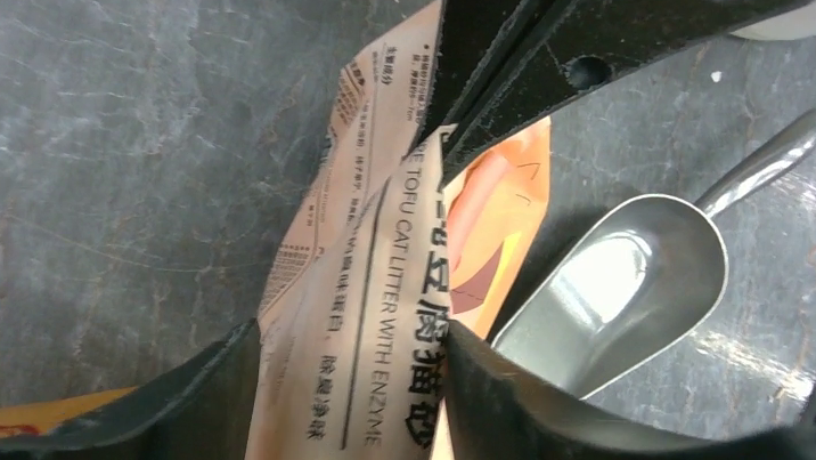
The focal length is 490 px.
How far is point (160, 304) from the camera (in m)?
0.282
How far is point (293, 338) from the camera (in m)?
0.137
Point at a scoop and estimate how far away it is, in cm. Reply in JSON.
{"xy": [634, 285], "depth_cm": 30.4}
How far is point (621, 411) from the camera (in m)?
0.306
